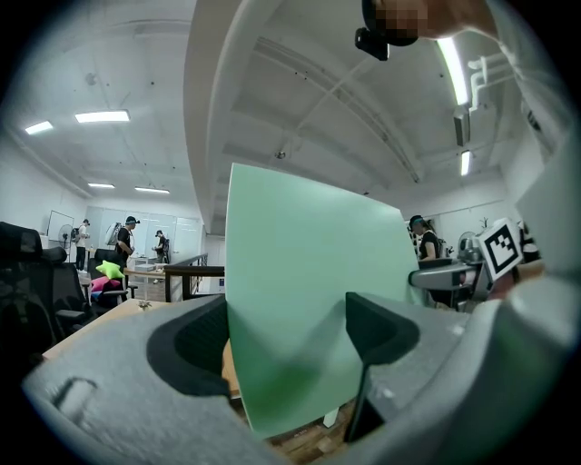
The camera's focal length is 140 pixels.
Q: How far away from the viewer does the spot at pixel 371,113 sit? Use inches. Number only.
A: 67.1
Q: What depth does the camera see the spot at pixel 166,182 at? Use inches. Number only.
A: 143.9
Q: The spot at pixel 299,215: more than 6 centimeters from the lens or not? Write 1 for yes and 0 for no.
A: 1
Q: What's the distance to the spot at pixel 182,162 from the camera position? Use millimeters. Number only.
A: 3223
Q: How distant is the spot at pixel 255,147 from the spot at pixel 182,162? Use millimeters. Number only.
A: 2325
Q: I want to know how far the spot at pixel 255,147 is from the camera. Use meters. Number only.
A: 3.086
